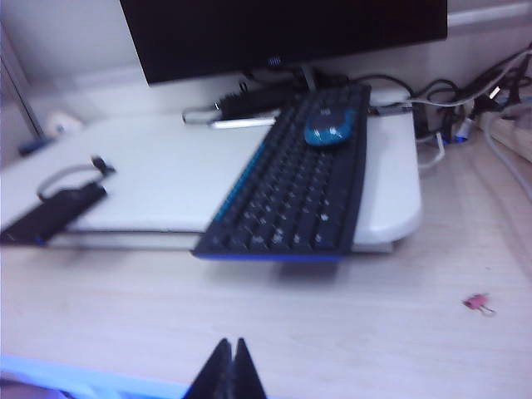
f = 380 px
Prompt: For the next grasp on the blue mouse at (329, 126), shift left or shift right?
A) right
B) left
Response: A) right

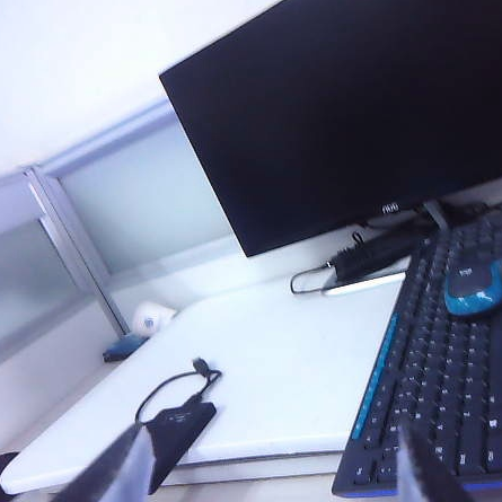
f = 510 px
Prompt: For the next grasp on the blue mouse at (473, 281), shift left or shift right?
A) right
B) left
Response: A) right

